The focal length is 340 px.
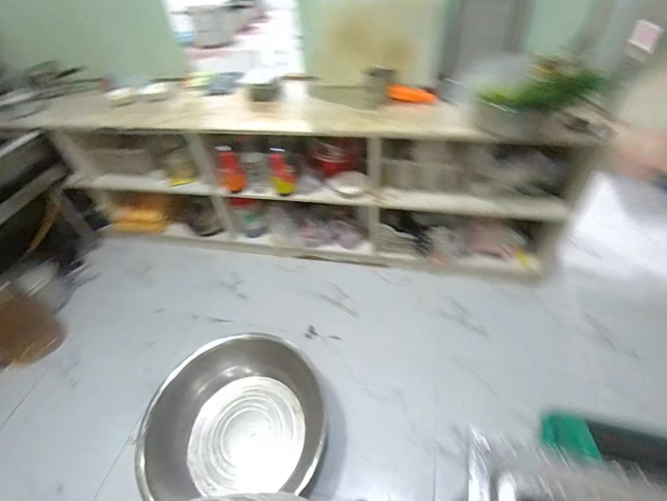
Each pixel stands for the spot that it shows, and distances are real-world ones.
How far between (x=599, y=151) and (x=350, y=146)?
0.900 m

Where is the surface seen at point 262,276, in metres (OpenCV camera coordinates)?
(-0.342, 0.127, 1.644)

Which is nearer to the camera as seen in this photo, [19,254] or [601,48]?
[601,48]

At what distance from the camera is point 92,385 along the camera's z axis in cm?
143.2

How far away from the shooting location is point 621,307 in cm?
156.0

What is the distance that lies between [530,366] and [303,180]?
1208 mm

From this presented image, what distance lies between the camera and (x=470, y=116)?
1.249m

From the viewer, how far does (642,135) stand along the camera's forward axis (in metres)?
1.455

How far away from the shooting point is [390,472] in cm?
110.8

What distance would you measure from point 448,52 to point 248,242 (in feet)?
4.201

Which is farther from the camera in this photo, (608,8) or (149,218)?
(149,218)

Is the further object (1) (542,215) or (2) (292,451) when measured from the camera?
(1) (542,215)

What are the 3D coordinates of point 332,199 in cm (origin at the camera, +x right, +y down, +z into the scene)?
(-0.5, -22.3, 151.0)

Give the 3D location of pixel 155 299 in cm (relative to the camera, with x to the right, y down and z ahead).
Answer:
(-82.9, 22.8, 158.6)

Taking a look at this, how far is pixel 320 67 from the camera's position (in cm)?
153.9

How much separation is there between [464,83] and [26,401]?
6.868 ft

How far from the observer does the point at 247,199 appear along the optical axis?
162.6 cm

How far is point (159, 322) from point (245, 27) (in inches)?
77.47

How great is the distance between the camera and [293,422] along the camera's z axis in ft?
4.063

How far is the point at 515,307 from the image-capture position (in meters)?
1.479

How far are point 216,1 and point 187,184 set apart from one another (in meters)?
1.275
